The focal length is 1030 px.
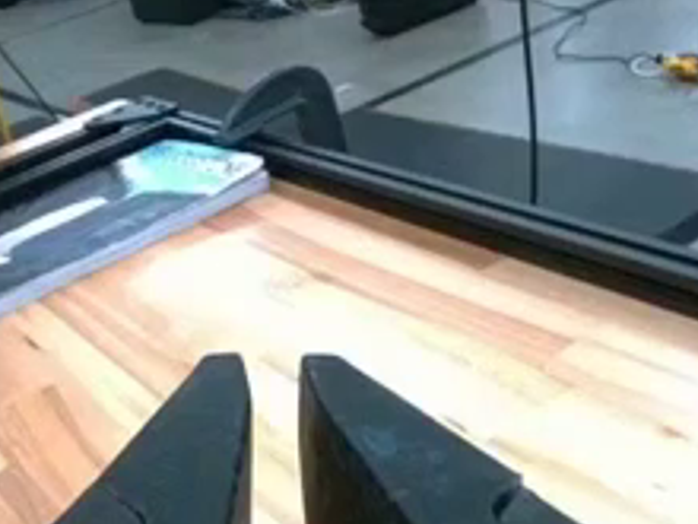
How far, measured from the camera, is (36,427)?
460mm

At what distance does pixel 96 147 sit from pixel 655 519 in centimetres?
54.2

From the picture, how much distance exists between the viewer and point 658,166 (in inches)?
103.95

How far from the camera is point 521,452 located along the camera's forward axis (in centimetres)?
39.4

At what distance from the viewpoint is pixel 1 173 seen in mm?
770

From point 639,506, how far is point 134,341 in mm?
261

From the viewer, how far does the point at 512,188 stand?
2.66 m

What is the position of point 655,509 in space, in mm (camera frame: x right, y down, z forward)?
(98, 81, 359)

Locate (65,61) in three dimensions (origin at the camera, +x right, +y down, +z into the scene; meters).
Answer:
(-1.393, -0.977, 4.822)

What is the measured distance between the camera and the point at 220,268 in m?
0.57

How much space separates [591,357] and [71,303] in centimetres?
28.7

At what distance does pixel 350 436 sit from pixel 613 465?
310 mm

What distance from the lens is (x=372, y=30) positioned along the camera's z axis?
4299 millimetres

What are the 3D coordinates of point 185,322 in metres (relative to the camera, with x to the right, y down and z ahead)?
(-0.086, 0.031, 0.525)

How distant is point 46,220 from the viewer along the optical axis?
0.68 metres

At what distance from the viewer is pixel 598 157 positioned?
274.5 centimetres

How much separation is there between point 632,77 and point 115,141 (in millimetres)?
2697
